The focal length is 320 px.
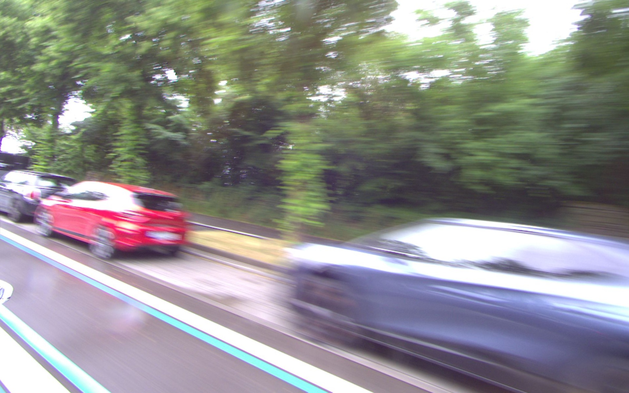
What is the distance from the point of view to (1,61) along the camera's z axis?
14054 millimetres

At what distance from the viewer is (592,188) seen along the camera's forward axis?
9715 mm

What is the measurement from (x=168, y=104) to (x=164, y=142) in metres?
5.54

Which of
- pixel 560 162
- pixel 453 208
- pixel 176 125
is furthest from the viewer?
pixel 176 125

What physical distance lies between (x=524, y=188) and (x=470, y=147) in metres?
2.54

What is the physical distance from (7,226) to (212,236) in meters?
4.96

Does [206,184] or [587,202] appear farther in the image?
[206,184]

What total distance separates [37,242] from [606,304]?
30.1 feet

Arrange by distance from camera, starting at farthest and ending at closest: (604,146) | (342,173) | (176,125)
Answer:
(176,125) > (342,173) > (604,146)

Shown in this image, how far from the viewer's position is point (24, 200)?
8703 millimetres

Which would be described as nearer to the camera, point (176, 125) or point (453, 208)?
point (453, 208)

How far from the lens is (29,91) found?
1752 cm

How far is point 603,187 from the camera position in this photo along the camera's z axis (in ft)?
30.5

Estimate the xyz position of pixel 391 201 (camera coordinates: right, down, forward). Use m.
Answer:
(3.35, -0.17, 14.24)

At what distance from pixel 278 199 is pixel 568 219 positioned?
10.8 m

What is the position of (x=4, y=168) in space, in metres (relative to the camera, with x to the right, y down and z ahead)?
(-11.81, -1.34, 12.24)

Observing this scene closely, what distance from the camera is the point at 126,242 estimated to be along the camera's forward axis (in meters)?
5.99

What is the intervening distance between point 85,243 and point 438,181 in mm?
12241

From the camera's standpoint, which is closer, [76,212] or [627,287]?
[627,287]

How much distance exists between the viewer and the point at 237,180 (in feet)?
59.0

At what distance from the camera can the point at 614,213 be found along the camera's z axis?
9.07 meters

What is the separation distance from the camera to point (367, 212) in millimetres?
12675

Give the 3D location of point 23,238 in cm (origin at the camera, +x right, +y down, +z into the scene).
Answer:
(-624, 68, 689)
